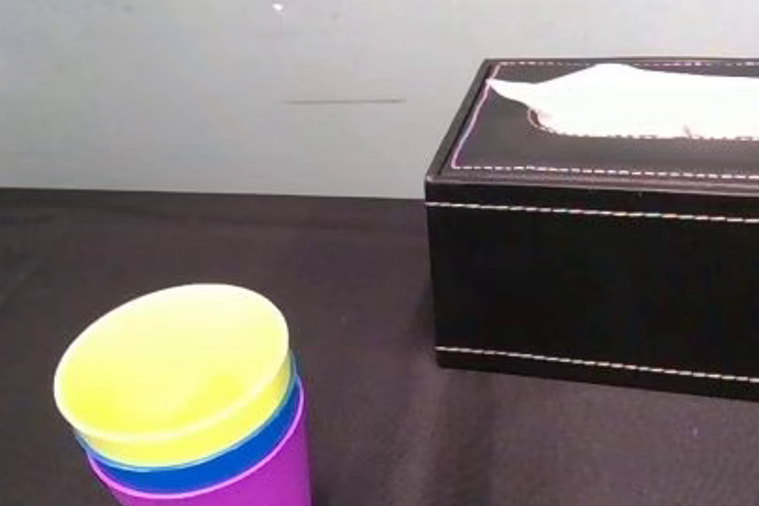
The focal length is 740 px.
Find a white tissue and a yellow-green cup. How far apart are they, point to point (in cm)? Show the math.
White tissue: at (598, 102), depth ≈ 29.9 cm
Yellow-green cup: at (178, 373), depth ≈ 23.2 cm
Difference across the image ≈ 18.7 cm
Depth difference = 29.9 − 23.2 = 6.7 cm
Straight-line distance = √(difference across the image² + depth difference²) = √(18.7² + 6.7²) = 19.9 cm
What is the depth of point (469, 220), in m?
0.28
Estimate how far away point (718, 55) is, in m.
0.59
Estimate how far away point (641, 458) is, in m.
0.29
